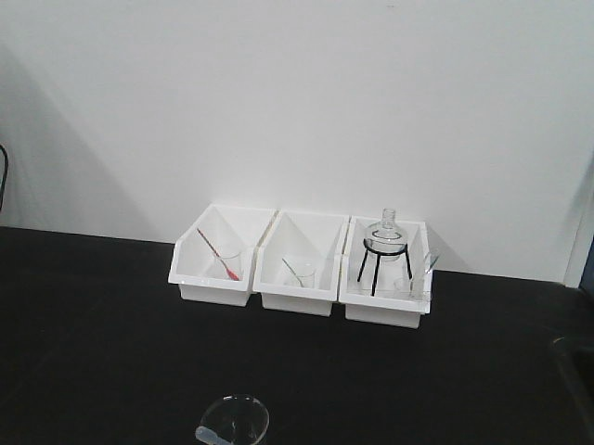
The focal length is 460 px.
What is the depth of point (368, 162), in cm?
92.7
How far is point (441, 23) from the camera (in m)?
0.808
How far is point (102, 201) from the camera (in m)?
1.104
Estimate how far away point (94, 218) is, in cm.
112.9
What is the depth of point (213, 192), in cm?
102.6
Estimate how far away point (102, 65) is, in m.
0.963
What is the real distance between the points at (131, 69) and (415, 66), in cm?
57.7
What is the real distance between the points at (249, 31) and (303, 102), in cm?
16.8
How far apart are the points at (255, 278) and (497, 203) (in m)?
0.505
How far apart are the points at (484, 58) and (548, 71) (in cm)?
11.1
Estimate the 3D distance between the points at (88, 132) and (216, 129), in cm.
31.3
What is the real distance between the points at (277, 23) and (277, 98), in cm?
13.8
